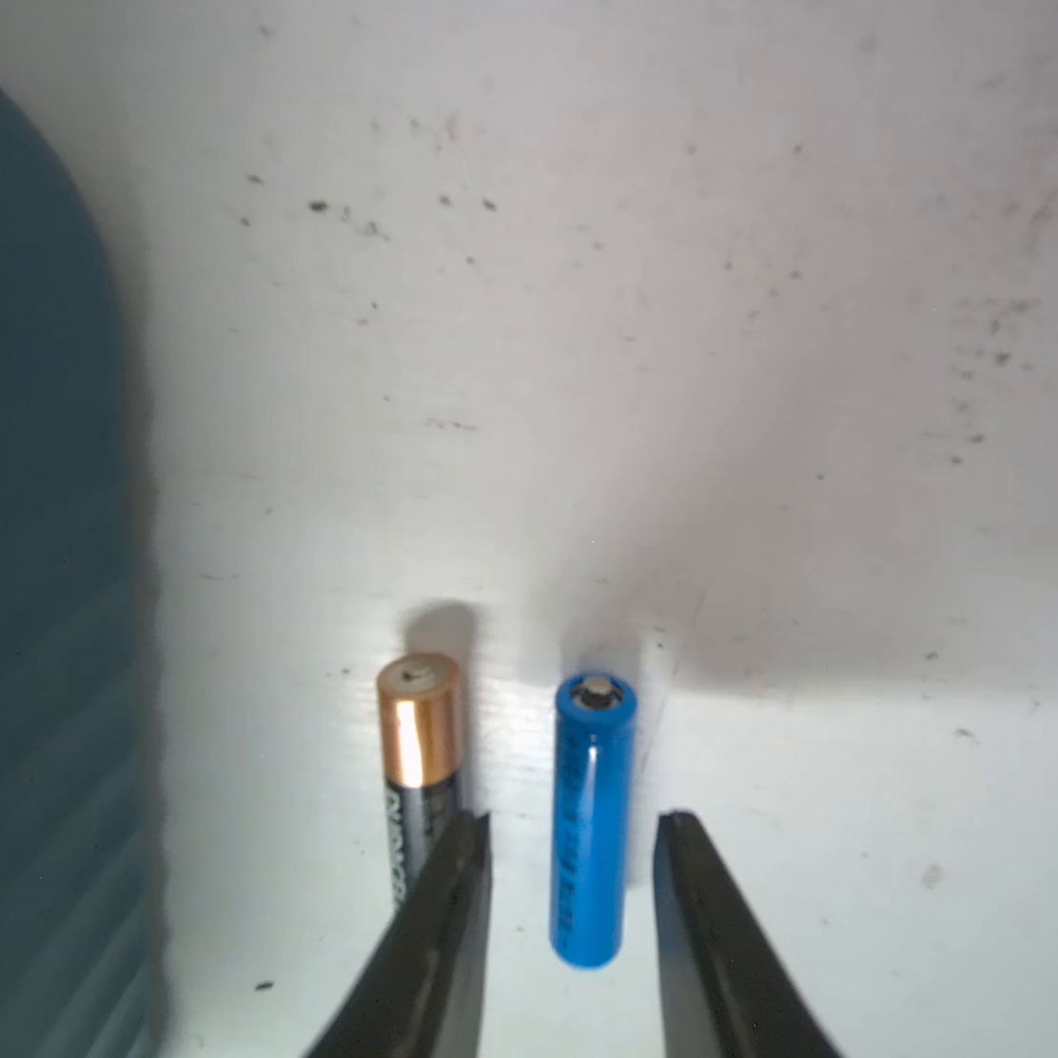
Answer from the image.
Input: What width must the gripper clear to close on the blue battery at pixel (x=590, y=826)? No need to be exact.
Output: ~13 millimetres
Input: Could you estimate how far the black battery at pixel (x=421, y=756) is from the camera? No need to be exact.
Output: ~104 millimetres
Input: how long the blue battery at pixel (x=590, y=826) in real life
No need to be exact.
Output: ~51 millimetres
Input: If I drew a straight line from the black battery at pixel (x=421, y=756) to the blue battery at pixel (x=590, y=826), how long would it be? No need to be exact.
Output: ~30 millimetres
